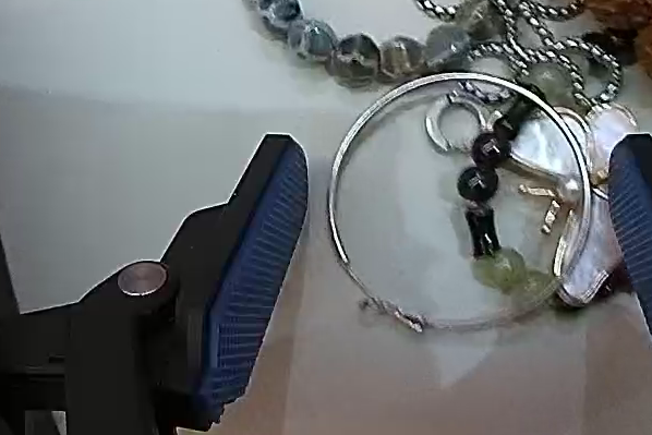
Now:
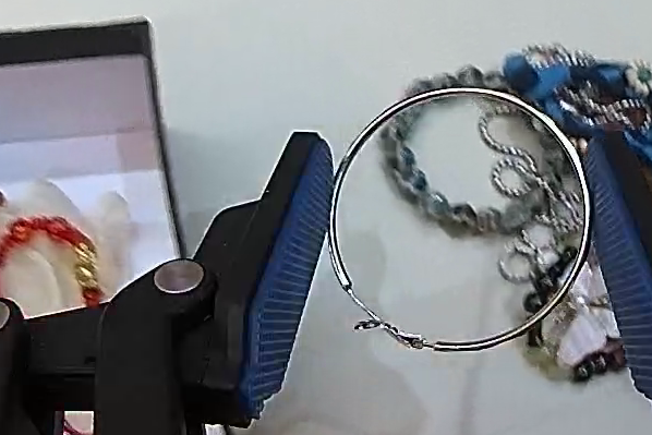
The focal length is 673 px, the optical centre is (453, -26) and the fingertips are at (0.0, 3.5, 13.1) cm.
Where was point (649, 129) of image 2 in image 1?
out of view
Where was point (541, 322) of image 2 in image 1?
[492, 215]
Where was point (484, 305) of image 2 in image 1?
[406, 189]
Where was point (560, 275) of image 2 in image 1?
[516, 139]
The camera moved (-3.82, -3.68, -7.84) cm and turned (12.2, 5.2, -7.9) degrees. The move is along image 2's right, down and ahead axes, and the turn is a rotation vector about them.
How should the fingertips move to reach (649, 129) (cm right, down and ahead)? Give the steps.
Match in image 1: out of view, so can't triangulate
Depth by eye ≈ 22.5 cm
Right of the camera ≈ 6.9 cm
Down from the camera ≈ 5.5 cm
Offset = (right, down, depth) - fingertips = (6.9, 5.5, 22.5) - (0.0, 3.5, 13.1) = (6.9, 2.0, 9.4) cm
Would the fingertips close on that exact spot? no
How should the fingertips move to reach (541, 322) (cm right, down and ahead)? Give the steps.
Match in image 1: (492, 215)
Lens distortion: significant, but it mostly cancels in the depth
Without the rotation = (492, 215) rotated by (-12.2, -5.2, 7.9) degrees = (384, 392)
Parallax in x = 384 - 541 = -157 px
Pixels from centre = 384 - 453 = -69 px
Depth = (focal length × move right - pixels from centre × move ahead) / parallax = (673 × (-3.82) - (-69) × (-7.84)) / (-157) = (-2570.86 - 540.96) / (-157) = -3111.82 / (-157) = 19.8 cm
Right of the camera ≈ 2.9 cm
Down from the camera ≈ 11.4 cm
Offset = (right, down, depth) - fingertips = (2.9, 11.4, 19.8) - (0.0, 3.5, 13.1) = (2.9, 7.9, 6.7) cm
Would the fingertips close on that exact spot? no
